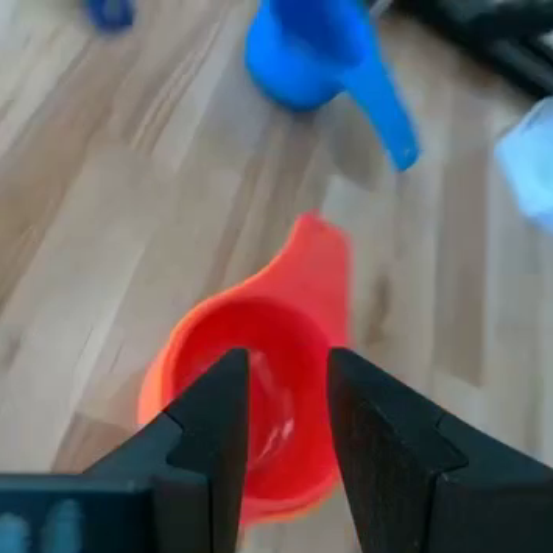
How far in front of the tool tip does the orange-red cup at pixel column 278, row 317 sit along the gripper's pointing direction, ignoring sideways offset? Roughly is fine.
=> About 4 inches.
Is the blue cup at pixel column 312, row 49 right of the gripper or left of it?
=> Right.
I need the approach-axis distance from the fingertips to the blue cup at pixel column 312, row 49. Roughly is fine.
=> About 9 inches.
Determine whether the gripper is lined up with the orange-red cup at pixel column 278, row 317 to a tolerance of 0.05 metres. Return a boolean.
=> True
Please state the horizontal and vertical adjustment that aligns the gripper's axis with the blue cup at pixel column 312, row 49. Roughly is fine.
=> 1 inch to the right; 3 inches up.
